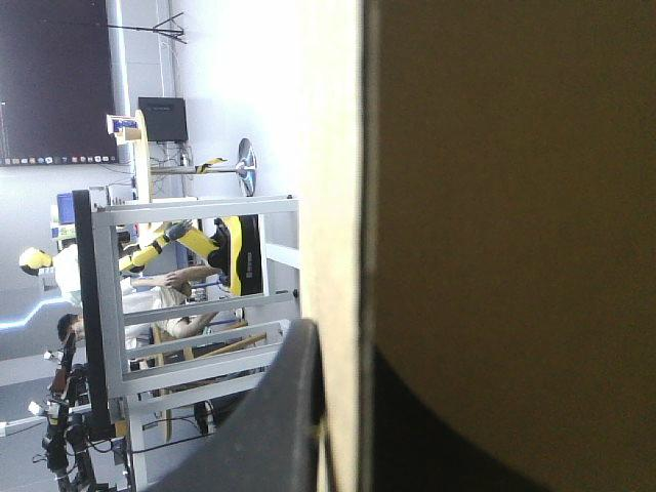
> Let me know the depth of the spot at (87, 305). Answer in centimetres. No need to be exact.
Approximately 114 cm
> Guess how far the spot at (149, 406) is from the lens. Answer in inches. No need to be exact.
Approximately 52 in
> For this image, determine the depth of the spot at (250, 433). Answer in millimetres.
Approximately 72 mm
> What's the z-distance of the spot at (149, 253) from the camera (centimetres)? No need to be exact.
Approximately 246 cm
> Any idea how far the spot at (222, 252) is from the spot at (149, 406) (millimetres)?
Approximately 1225 mm
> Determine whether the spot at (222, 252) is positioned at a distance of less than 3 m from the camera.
Yes
